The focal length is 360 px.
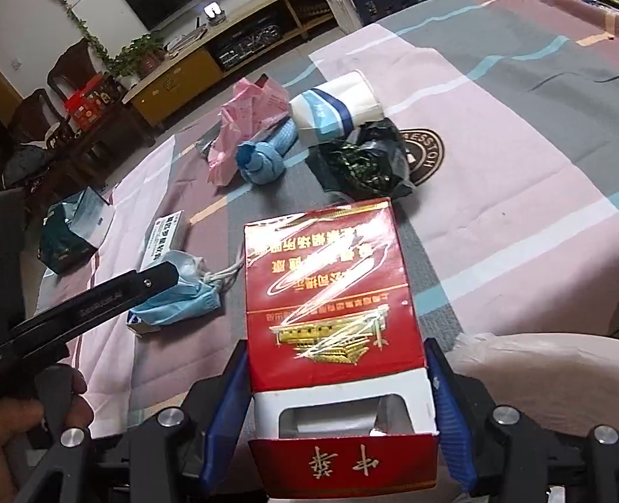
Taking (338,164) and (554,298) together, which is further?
(338,164)

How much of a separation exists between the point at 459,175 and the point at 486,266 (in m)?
0.082

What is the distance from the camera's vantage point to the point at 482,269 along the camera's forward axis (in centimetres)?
19.5

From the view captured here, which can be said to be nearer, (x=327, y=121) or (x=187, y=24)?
(x=327, y=121)

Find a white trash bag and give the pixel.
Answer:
[606, 403]

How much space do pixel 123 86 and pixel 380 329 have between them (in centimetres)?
267.0

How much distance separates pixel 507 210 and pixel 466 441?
0.187 meters

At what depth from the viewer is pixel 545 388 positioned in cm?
15.4

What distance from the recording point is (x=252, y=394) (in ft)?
0.344

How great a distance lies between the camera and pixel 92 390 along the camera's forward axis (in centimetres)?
28.7

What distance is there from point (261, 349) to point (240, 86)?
0.321 m

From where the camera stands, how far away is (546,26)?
30.3cm

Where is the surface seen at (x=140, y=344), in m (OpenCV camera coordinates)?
(-0.164, 0.088, 0.310)

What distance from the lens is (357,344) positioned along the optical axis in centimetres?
10.3

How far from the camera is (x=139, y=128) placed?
2.181m

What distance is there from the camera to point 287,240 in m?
0.125

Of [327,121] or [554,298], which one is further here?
[327,121]

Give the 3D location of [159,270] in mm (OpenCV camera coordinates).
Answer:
(-106, 13, 238)

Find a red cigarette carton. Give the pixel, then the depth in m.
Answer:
(328,298), 0.112 m
